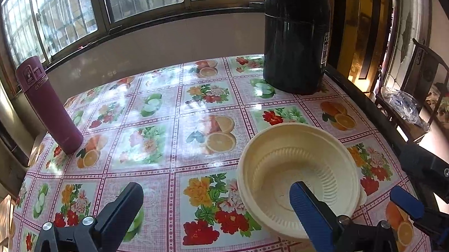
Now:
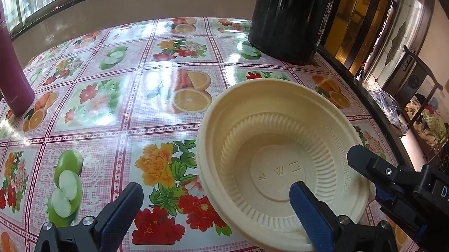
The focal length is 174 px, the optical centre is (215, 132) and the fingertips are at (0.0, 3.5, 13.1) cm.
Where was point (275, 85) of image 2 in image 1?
[286, 128]
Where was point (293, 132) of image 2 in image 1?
[303, 159]
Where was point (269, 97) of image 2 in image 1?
[282, 136]
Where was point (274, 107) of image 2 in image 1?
[287, 143]
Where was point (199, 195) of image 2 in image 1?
[229, 210]
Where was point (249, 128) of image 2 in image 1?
[270, 161]
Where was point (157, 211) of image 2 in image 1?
[200, 223]
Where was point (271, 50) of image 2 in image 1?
[283, 85]
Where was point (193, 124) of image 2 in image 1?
[223, 161]
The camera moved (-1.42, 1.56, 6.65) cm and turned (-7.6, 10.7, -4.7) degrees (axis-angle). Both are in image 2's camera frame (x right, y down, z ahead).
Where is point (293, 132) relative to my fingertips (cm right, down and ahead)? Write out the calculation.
In image 1: (303, 159)
Lens distortion: too large to triangulate
Depth ≈ 16.8 cm
Right of the camera ≈ 8.0 cm
Down from the camera ≈ 0.1 cm
From the fingertips = (right, down, depth) - fingertips = (8.0, 0.1, 16.8) - (0.0, 3.5, 13.1) = (8.0, -3.4, 3.7) cm
Is that point where the fingertips would close? no
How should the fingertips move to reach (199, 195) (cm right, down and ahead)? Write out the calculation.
In image 1: (229, 210)
Lens distortion: too large to triangulate
Depth ≈ 13.2 cm
Right of the camera ≈ -1.3 cm
Down from the camera ≈ 5.0 cm
From the fingertips = (right, down, depth) - fingertips = (-1.3, 5.0, 13.2) - (0.0, 3.5, 13.1) = (-1.3, 1.5, 0.1) cm
Is that point where the fingertips would close? maybe
